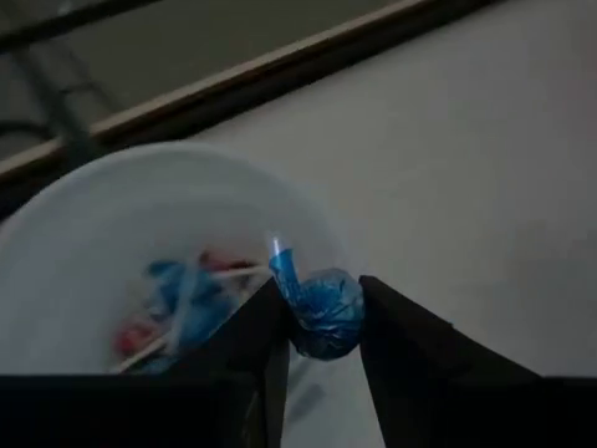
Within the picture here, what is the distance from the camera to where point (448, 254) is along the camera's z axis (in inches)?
11.51

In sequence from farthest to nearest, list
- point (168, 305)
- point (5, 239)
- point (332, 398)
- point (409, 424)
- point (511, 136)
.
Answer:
point (511, 136), point (332, 398), point (168, 305), point (5, 239), point (409, 424)

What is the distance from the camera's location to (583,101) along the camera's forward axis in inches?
14.06

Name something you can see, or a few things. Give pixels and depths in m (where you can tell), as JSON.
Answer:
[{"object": "small blue wrapped candy", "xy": [323, 316], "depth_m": 0.085}, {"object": "white bucket", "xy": [77, 274], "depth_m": 0.180}, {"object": "wrapper", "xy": [282, 264]}]

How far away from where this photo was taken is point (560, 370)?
27.5 centimetres

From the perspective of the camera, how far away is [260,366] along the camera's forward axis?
0.197 feet

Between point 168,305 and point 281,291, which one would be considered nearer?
point 281,291

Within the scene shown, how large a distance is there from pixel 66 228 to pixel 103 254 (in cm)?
3.1

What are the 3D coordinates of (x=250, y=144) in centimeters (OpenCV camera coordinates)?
(-3.6, -5.9, 30.0)

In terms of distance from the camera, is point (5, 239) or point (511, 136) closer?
point (5, 239)

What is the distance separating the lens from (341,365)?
258 mm

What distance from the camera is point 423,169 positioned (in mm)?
313

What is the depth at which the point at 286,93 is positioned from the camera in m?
0.319

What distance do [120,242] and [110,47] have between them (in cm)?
128.5

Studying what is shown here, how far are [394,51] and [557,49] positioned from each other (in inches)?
6.28

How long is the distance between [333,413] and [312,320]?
7.49 inches

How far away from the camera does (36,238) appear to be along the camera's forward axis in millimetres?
153

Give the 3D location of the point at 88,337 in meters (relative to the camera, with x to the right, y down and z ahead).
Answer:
(-0.104, 0.057, 0.197)
